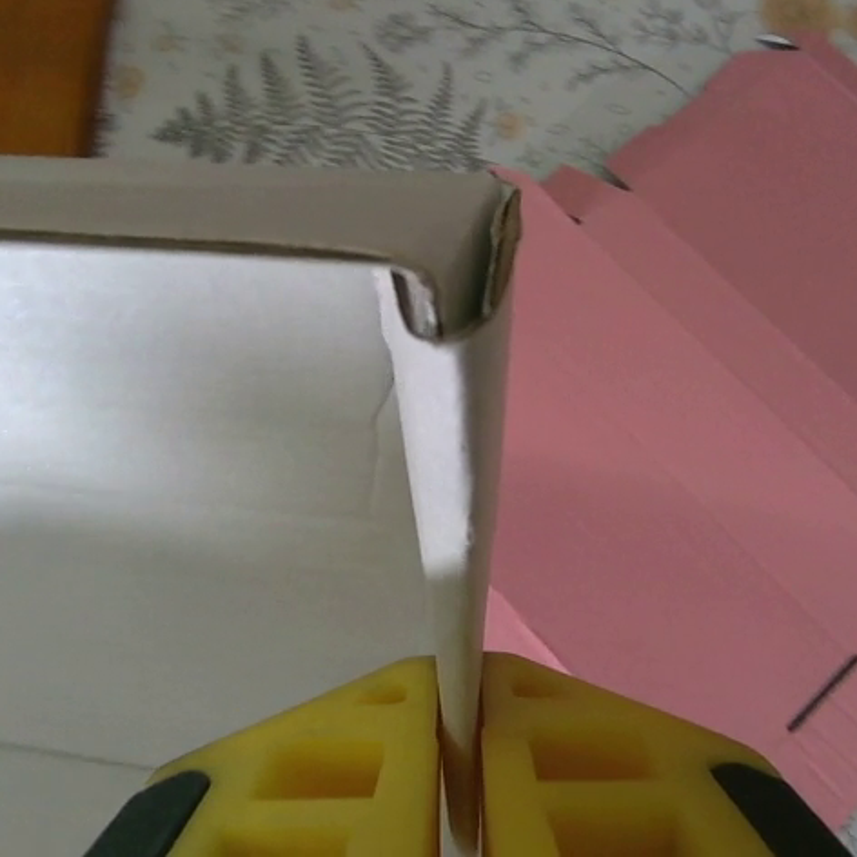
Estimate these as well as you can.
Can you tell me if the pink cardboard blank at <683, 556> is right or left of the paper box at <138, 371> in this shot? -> right
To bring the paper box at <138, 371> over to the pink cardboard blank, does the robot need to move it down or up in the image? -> down
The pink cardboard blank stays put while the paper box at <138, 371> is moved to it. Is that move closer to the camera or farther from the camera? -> farther
